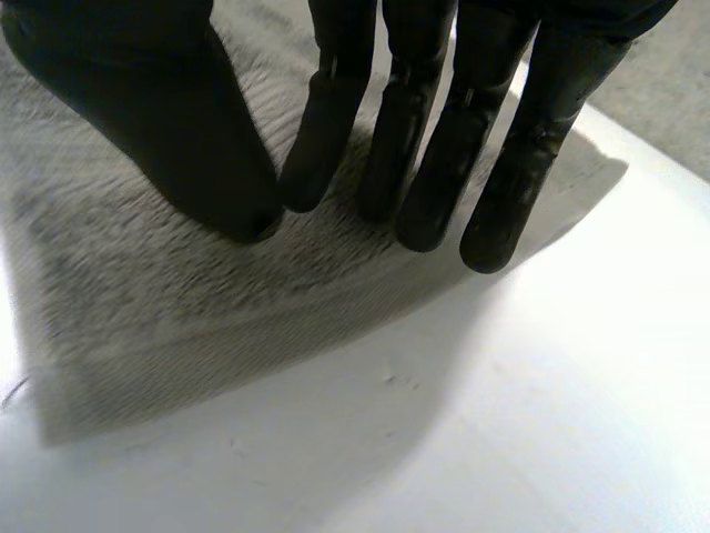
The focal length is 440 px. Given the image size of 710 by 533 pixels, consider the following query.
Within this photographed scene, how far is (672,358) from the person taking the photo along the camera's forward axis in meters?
0.187

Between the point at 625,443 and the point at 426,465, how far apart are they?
3.04 inches

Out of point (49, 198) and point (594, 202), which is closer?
point (49, 198)

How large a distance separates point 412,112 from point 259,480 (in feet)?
0.361

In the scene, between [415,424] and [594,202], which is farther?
[594,202]

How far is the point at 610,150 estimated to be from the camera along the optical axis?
408 millimetres

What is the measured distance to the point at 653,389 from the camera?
16.7 cm

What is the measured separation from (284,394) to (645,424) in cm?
12.9

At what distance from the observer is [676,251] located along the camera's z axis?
278 mm

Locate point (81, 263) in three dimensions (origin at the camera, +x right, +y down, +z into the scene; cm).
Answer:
(-6.9, 0.0, 11.1)

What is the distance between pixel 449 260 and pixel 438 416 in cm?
6.6

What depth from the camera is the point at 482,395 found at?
133mm

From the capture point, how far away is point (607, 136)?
44.9 centimetres

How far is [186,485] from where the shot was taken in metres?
0.087

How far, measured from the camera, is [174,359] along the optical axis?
0.343ft

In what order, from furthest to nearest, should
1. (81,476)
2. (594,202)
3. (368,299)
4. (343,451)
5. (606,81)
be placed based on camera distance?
(606,81)
(594,202)
(368,299)
(343,451)
(81,476)

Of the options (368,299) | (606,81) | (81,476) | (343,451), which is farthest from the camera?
(606,81)

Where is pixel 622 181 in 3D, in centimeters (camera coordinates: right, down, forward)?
(21.7, -6.5, 34.5)

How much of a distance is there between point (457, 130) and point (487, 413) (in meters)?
0.083

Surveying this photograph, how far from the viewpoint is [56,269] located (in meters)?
0.108

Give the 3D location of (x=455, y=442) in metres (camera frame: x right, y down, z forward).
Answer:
(0.028, 0.049, 0.118)

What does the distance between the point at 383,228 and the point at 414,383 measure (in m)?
0.061
